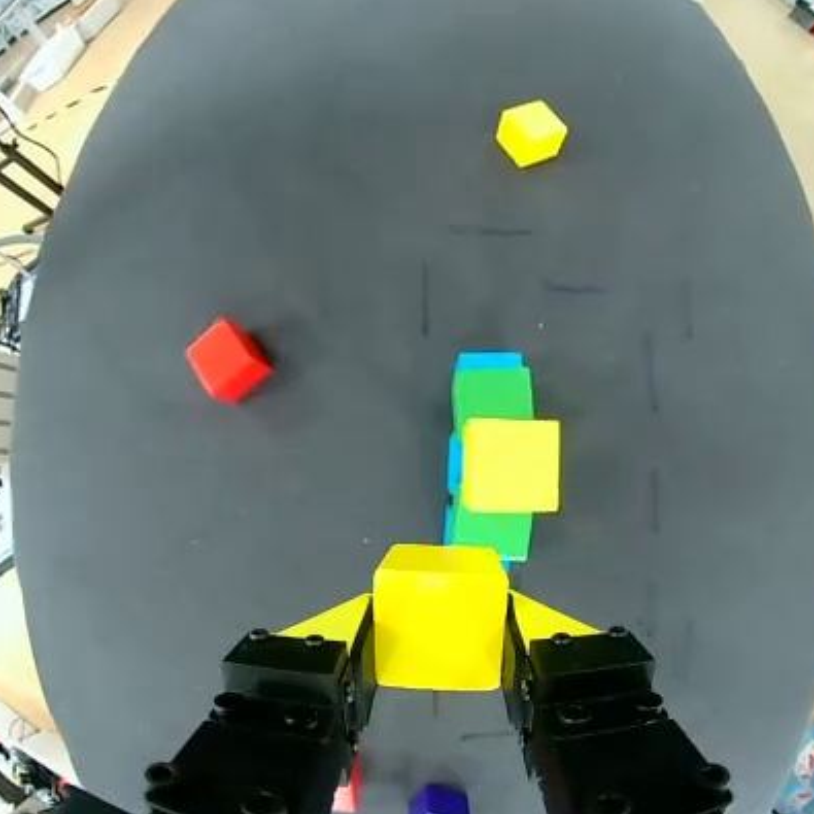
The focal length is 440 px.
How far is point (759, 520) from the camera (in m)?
0.238
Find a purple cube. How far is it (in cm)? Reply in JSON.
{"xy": [437, 810], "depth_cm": 19.0}
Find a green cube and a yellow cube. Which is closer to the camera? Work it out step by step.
Green cube: pixel (479, 392), depth: about 17.1 cm
Yellow cube: pixel (530, 134), depth: about 21.1 cm
Depths: 17.1 < 21.1
Answer: green cube
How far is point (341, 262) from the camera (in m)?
0.229
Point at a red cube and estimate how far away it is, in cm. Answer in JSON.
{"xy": [227, 361], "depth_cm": 19.3}
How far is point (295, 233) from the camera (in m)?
0.228
